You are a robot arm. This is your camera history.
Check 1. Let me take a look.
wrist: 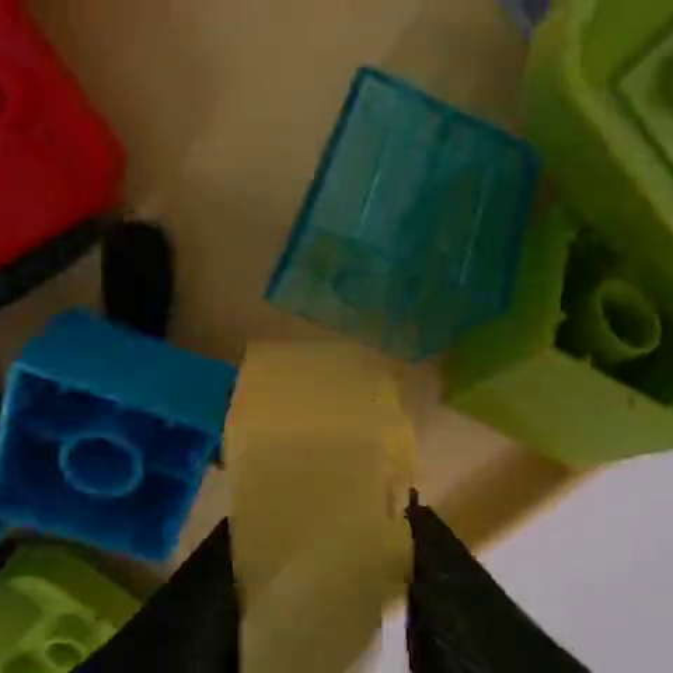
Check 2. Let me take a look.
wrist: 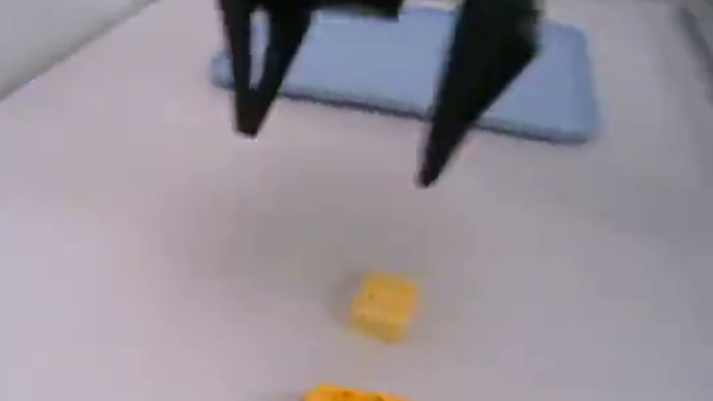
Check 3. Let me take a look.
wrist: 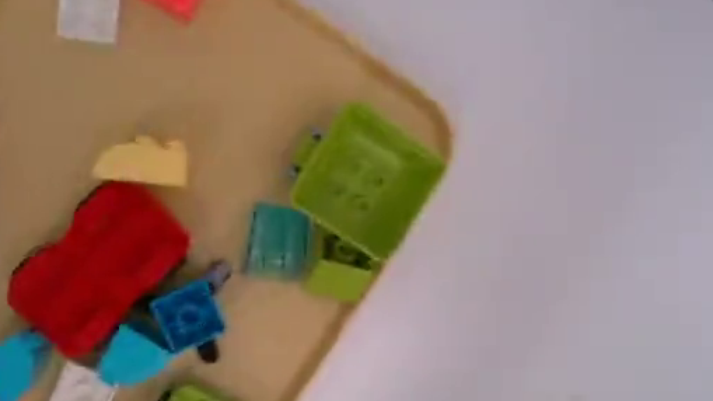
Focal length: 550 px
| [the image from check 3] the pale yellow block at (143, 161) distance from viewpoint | 29 centimetres. |
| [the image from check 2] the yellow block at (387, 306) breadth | 4 centimetres. |
